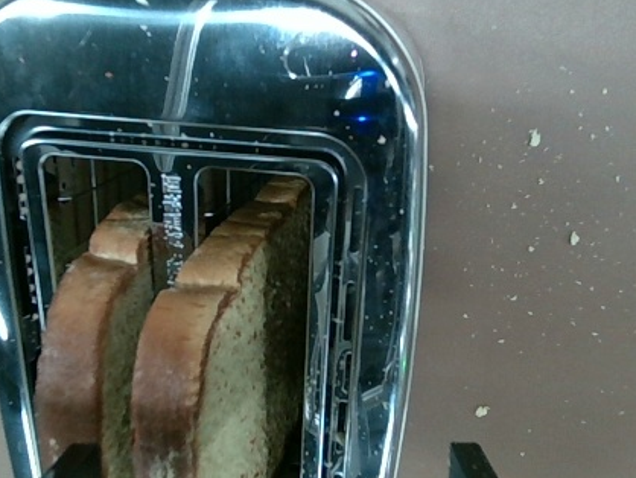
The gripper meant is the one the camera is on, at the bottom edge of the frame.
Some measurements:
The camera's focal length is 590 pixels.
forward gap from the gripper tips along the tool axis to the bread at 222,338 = 0.5 cm
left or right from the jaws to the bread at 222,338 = left
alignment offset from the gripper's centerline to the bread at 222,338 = left: 1.5 cm, up: 3.2 cm
